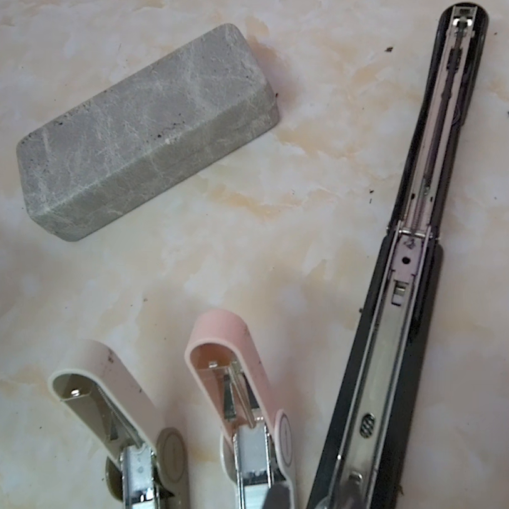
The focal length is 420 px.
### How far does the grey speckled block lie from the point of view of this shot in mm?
249 mm.

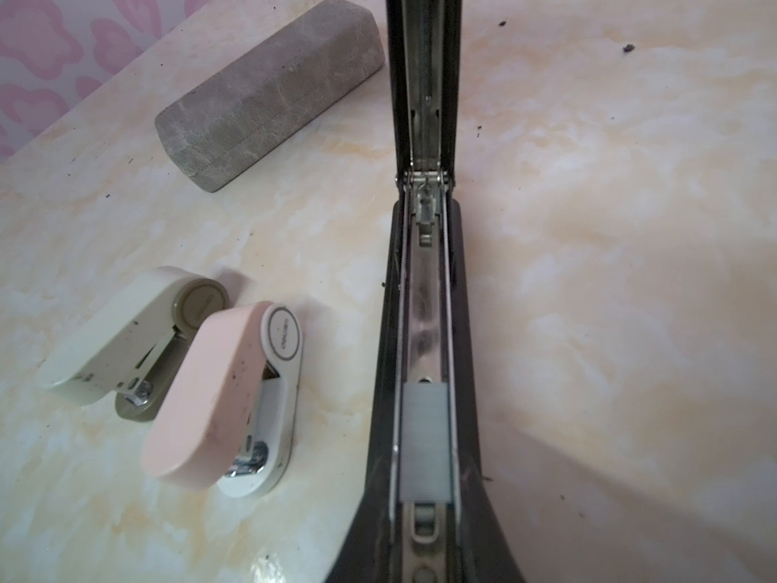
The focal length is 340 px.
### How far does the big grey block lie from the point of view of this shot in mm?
208 mm.

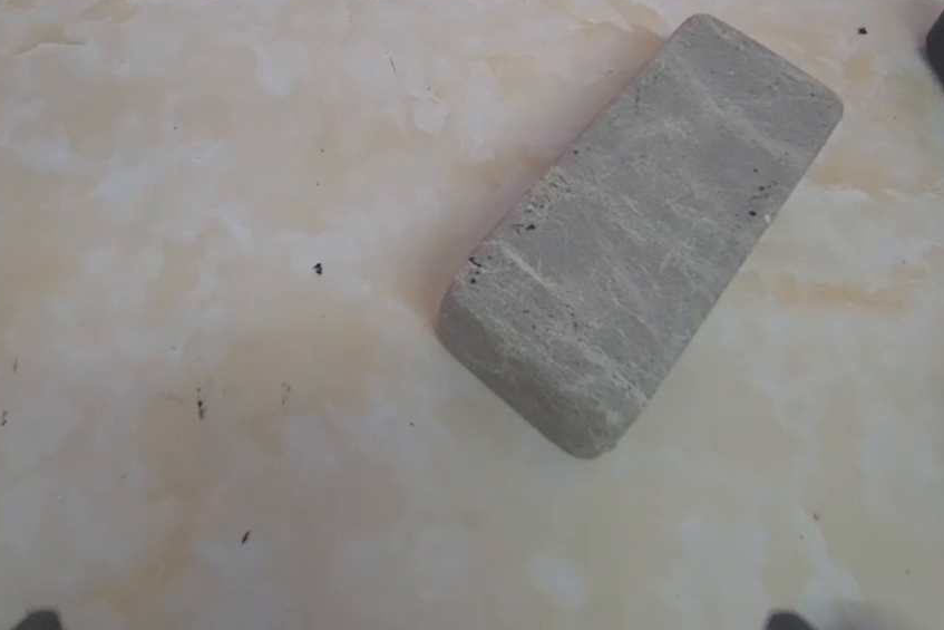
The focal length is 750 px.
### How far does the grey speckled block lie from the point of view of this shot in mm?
222 mm.

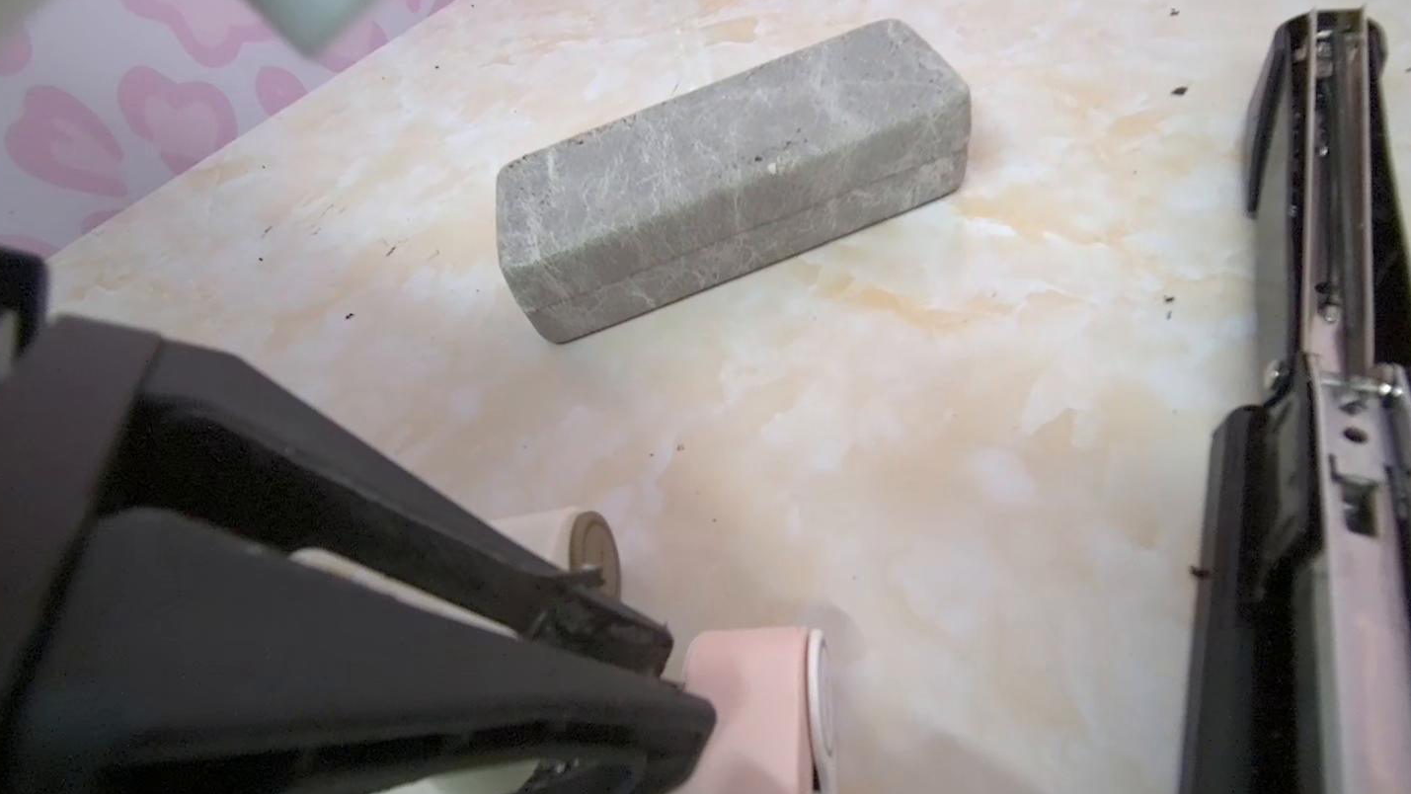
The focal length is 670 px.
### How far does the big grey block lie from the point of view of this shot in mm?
208 mm.

